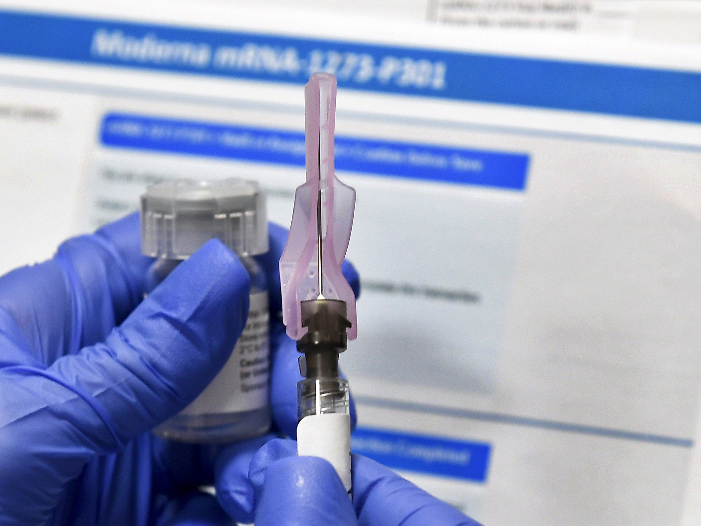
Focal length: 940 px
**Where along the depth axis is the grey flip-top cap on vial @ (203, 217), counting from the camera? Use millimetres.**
156

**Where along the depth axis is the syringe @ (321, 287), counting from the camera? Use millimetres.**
145

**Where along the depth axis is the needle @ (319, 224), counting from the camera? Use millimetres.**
146

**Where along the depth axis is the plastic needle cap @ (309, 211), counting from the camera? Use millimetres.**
146

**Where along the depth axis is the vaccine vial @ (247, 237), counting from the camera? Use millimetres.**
160

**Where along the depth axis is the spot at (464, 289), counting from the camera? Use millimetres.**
204

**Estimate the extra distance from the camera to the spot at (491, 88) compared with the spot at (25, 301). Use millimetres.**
38

